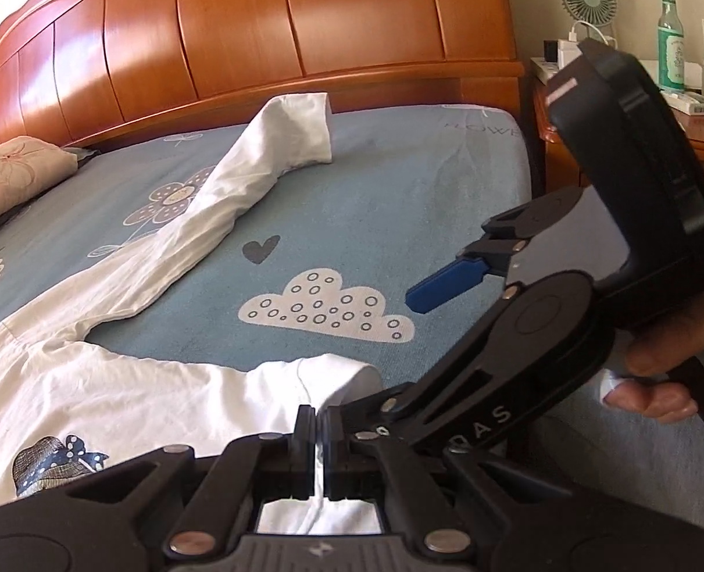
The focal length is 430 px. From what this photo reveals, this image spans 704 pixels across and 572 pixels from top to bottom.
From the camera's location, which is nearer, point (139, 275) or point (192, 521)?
point (192, 521)

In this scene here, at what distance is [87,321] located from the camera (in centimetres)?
32.1

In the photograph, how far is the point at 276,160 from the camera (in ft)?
1.58

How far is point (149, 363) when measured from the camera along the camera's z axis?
279mm

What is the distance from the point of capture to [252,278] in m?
0.36

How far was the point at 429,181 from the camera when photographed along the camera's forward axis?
17.19 inches

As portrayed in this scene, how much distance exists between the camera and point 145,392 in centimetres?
26.5

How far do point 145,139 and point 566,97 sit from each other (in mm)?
1034

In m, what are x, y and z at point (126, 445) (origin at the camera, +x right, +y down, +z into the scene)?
(-0.139, 0.098, 0.229)

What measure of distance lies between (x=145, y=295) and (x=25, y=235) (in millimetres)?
494

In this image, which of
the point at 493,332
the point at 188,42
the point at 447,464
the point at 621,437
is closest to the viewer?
the point at 447,464

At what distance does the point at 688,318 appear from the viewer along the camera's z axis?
4.71 inches

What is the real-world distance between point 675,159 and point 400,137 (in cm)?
49.5

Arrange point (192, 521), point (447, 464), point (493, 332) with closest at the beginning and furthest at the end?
1. point (192, 521)
2. point (447, 464)
3. point (493, 332)

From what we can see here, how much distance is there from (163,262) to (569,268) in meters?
0.35

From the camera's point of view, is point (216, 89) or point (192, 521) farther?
point (216, 89)

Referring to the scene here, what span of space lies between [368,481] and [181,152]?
789 millimetres

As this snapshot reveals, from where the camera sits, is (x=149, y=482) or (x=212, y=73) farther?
(x=212, y=73)

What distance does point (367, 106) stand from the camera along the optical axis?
71.4 centimetres

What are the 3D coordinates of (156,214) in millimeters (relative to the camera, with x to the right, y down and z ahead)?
(-259, -99, 534)

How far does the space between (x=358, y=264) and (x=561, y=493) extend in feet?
0.94

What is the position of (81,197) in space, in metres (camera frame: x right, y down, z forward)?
(-0.511, -0.177, 0.700)

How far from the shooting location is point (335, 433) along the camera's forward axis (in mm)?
111
